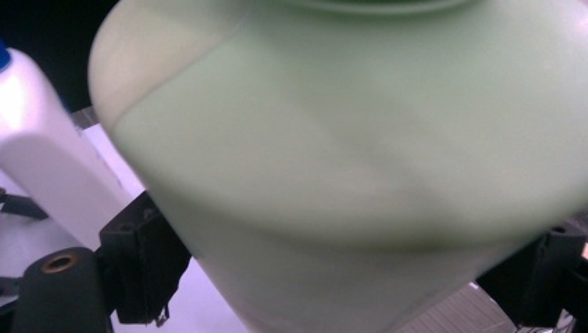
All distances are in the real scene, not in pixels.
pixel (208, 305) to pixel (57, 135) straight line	19.1 centimetres
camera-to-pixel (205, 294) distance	28.9 centimetres
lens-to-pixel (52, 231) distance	32.8 centimetres
